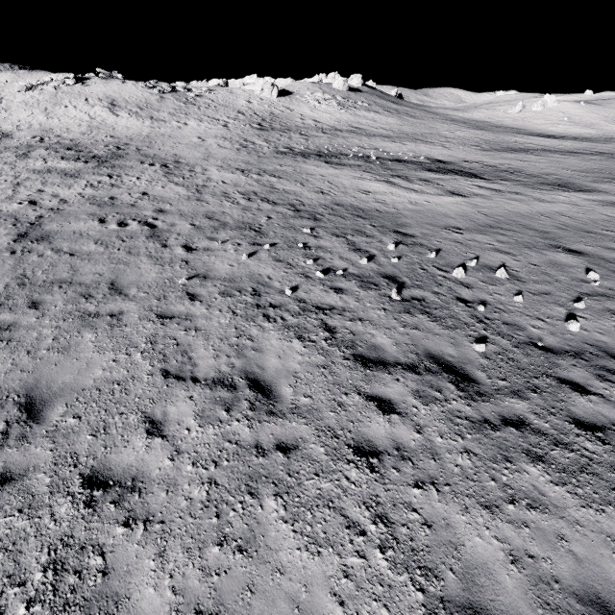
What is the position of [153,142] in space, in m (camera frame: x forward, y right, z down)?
(28.97, -14.53, -15.53)

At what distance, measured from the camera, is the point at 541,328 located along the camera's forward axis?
7965mm

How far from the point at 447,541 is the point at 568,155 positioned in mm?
43457

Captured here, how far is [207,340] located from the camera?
7188 mm

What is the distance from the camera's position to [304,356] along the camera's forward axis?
22.4 feet

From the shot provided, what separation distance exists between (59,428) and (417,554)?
5916mm

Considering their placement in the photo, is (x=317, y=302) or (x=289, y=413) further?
(x=317, y=302)

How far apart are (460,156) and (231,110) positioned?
1260 inches

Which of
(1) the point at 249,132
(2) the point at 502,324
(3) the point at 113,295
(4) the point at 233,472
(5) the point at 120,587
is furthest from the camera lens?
(1) the point at 249,132

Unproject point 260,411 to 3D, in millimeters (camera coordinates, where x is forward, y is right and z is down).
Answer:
(5629, -853, 1909)

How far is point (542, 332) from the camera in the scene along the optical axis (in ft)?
25.7

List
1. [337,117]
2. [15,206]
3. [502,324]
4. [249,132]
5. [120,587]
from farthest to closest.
1. [337,117]
2. [249,132]
3. [15,206]
4. [502,324]
5. [120,587]

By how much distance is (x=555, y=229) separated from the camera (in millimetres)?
14250

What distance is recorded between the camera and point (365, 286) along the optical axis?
940cm

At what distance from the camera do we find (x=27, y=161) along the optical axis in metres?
21.3

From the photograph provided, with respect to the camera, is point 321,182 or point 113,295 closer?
point 113,295

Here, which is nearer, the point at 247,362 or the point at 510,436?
the point at 510,436

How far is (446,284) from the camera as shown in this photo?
966 centimetres

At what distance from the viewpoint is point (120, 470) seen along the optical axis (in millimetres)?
4703

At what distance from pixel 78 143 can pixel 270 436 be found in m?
33.4

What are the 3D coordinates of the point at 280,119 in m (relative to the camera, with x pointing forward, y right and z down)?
(43.03, -3.83, -26.29)

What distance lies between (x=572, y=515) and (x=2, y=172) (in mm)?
29262

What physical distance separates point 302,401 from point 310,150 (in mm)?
29917
